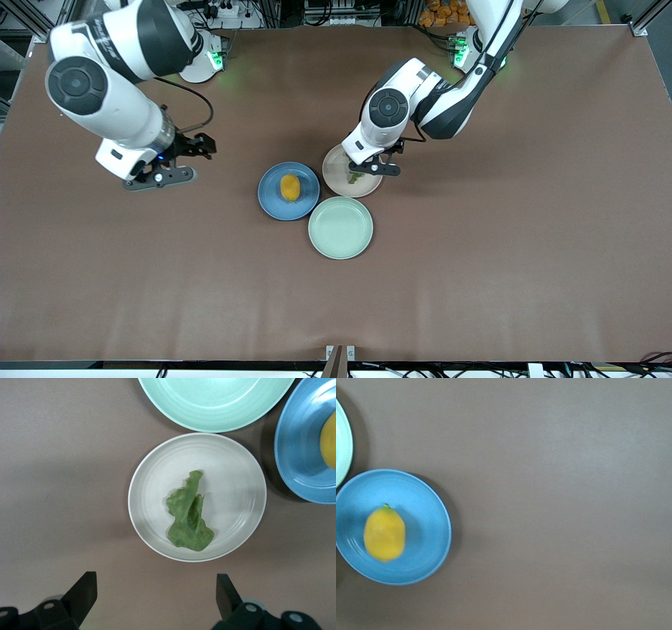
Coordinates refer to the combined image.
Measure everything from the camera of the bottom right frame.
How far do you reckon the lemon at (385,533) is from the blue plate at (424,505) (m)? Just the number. 0.078
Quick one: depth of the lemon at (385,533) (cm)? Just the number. 42.4
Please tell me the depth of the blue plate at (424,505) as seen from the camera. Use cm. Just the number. 46.4
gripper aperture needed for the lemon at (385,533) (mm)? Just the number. 59
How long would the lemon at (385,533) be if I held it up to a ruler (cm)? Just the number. 9.1
